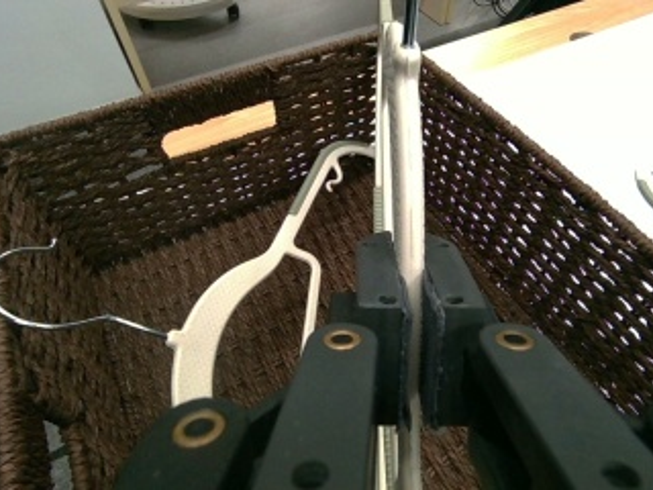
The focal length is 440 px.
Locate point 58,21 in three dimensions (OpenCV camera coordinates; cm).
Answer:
(-66.2, -55.4, 113.8)

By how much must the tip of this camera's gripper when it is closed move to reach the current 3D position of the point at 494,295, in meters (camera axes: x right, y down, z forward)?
(0.101, 0.028, 0.192)

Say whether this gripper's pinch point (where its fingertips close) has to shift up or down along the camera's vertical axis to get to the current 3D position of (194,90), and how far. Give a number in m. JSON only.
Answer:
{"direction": "up", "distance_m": 0.102}

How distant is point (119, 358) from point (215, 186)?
0.439ft

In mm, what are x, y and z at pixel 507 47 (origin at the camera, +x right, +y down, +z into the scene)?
(230, -251, 547)

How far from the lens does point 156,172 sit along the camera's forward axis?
305 millimetres

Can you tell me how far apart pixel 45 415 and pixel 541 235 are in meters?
0.26

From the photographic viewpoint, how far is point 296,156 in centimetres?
35.1

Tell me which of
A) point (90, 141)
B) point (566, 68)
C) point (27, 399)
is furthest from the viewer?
point (566, 68)

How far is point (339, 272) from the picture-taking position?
1.064ft

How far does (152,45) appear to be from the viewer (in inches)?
66.24

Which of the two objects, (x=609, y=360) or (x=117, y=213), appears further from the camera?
(x=117, y=213)

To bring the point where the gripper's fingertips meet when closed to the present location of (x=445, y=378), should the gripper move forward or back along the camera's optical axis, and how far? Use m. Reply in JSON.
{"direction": "back", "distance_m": 0.035}

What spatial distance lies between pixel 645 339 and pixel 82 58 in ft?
4.62

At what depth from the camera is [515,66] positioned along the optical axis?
0.49m

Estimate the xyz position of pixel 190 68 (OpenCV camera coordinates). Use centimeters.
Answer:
(-47.4, -62.0, 158.7)

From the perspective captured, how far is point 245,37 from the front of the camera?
1702mm

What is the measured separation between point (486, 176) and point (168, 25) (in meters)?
1.85

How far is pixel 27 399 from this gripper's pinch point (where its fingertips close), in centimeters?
15.4

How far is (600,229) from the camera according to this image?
0.674ft

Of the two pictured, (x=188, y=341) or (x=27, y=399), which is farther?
(x=188, y=341)

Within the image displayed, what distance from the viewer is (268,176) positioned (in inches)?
13.87

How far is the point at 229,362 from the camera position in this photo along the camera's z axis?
11.42 inches

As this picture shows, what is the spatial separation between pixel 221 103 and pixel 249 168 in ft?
0.20

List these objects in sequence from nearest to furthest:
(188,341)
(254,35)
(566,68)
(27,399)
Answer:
(27,399) < (188,341) < (566,68) < (254,35)

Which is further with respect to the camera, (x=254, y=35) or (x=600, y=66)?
(x=254, y=35)

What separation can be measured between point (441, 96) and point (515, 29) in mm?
394
